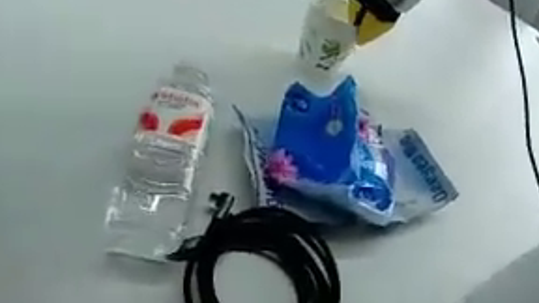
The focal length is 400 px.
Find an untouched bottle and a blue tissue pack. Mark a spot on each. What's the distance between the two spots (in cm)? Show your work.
Untouched bottle: at (152, 199), depth: about 25.5 cm
Blue tissue pack: at (322, 161), depth: about 31.5 cm
Gap in the image plane: about 12.9 cm
Depth gap = 31.5 - 25.5 = 6.0 cm
Straight-line distance = sqrt(gap in the image plane^2 + depth gap^2) = sqrt(12.9^2 + 6.0^2) = 14.2 cm
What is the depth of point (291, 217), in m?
0.28
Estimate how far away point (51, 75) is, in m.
0.33
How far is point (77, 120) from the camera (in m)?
0.31
